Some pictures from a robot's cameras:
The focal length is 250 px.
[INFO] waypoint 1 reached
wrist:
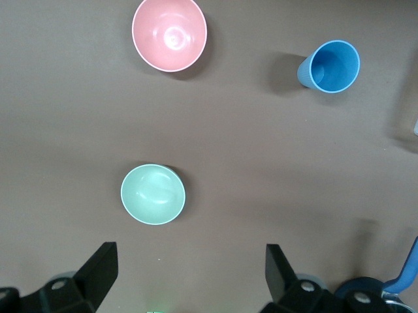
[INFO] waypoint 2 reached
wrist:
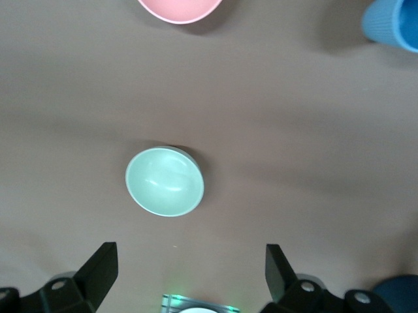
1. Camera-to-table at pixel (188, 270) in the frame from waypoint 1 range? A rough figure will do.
25 inches.
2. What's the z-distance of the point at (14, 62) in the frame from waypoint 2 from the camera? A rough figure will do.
It's about 17 inches away.
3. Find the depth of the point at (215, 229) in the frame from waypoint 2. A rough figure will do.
It's 21 inches away.
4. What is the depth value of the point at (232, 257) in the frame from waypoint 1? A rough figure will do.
I'd say 24 inches.
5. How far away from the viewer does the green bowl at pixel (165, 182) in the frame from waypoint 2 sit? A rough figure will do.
It's roughly 19 inches from the lens.
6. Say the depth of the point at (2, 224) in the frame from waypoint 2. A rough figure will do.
Around 23 inches.
